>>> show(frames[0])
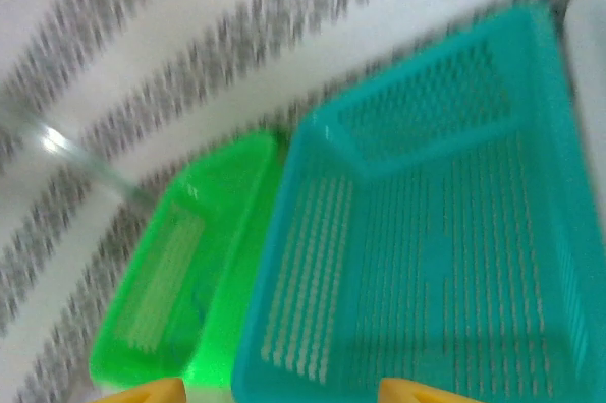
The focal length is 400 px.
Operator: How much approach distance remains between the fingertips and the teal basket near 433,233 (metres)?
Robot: About 0.298 meters
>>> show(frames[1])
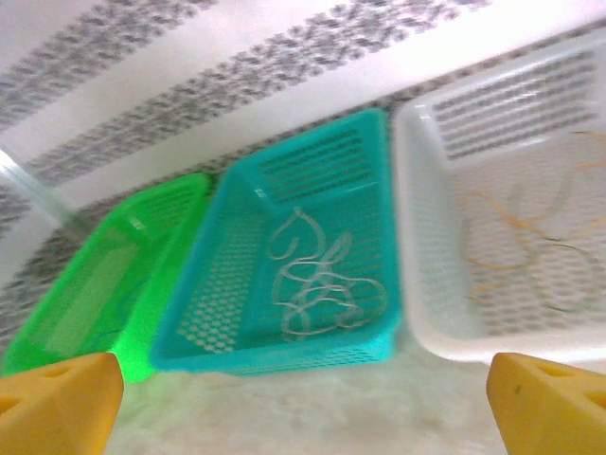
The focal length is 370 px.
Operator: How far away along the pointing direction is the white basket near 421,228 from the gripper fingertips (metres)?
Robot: About 0.242 meters
